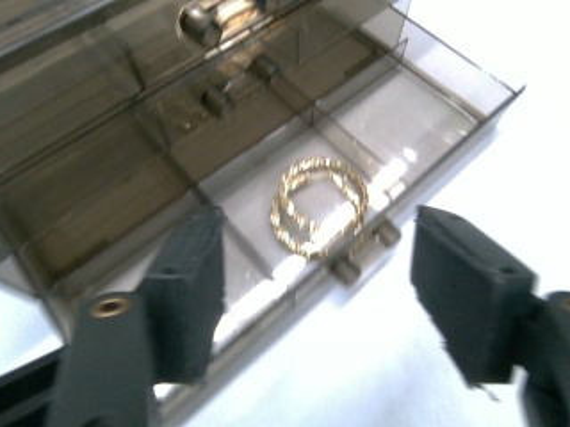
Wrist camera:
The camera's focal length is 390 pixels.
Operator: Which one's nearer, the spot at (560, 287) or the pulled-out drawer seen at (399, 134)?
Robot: The spot at (560, 287)
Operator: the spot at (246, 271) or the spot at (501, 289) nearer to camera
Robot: The spot at (501, 289)
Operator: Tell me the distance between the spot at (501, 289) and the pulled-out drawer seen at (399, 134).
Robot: 0.155 m
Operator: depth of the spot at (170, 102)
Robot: 0.142 m
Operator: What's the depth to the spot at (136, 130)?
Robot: 0.141 m
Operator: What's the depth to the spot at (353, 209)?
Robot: 0.188 m
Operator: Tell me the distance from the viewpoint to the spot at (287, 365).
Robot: 0.158 m
